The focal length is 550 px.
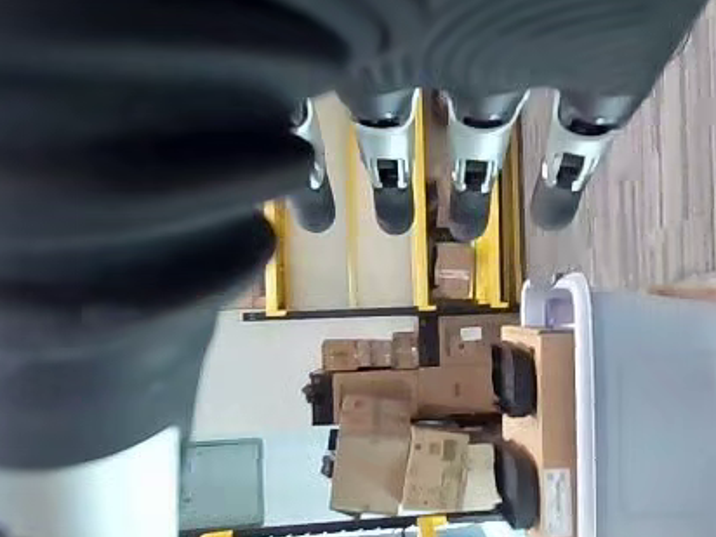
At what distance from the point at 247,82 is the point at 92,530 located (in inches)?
2.90

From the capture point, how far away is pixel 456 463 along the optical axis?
85.87 inches

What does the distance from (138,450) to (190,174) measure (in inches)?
1.78

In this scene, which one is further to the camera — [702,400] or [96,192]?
[702,400]

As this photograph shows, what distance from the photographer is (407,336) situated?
2713 millimetres

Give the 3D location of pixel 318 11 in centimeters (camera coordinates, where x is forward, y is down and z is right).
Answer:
(7.2, -3.3, -0.5)

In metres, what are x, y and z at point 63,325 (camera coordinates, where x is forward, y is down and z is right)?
(0.071, 0.007, -0.037)

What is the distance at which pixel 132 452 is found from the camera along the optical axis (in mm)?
85

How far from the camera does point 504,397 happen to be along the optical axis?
3.290ft

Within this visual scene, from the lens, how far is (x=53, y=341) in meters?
0.072

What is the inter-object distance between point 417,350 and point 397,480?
634 mm

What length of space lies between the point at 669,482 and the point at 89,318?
3.235ft

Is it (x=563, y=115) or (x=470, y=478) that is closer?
(x=563, y=115)

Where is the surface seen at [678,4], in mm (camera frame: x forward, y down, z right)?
(83, -41, 50)

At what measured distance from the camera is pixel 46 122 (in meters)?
0.063

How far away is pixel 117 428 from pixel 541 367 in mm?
870

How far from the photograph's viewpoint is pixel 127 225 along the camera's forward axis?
0.068 m

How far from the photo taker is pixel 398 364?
2656mm

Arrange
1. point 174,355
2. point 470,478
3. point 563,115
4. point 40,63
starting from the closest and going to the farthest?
point 40,63, point 174,355, point 563,115, point 470,478

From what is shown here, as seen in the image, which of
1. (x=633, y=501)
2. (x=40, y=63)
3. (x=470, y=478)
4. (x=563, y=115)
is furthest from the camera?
(x=470, y=478)

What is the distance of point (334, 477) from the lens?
2236 millimetres

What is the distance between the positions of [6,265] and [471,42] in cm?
7.1

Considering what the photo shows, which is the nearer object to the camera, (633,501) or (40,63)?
(40,63)
